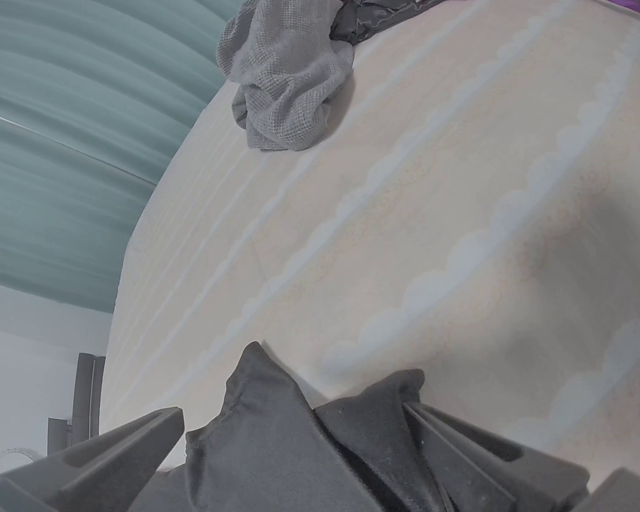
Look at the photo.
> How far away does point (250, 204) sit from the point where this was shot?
25.0 centimeters
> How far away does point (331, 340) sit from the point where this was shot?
13.2 centimeters
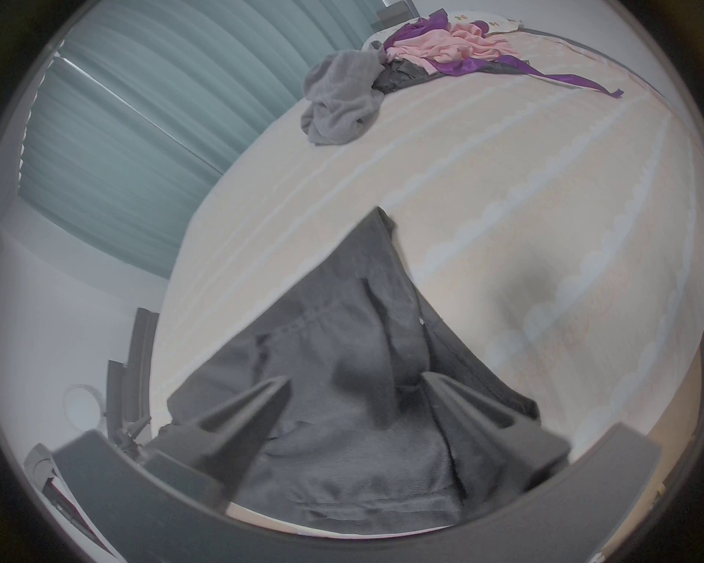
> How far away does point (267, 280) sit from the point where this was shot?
23.5 centimeters
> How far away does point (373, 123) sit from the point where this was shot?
25.1 centimeters
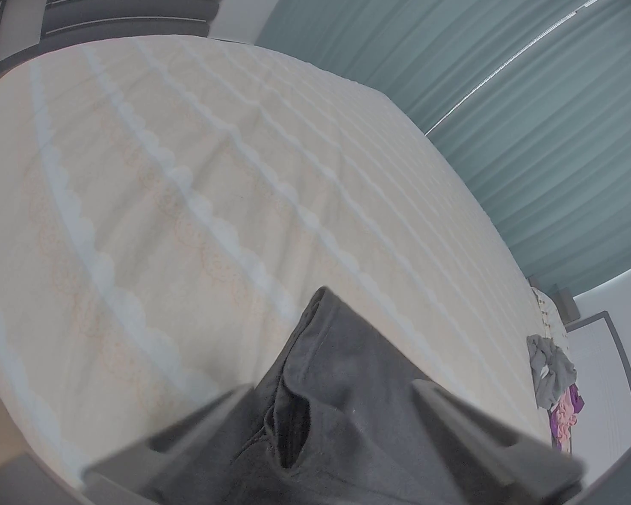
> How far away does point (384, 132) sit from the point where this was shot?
53.4 centimeters
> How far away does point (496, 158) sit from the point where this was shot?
112.5 centimeters
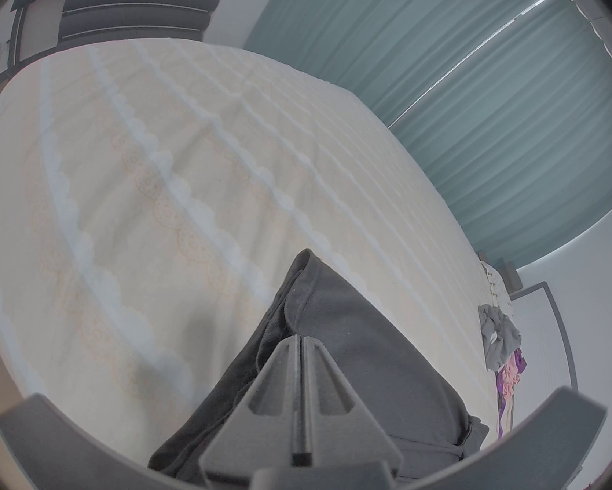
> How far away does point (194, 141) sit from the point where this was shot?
14.4 centimeters
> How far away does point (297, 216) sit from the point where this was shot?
18.1 centimeters
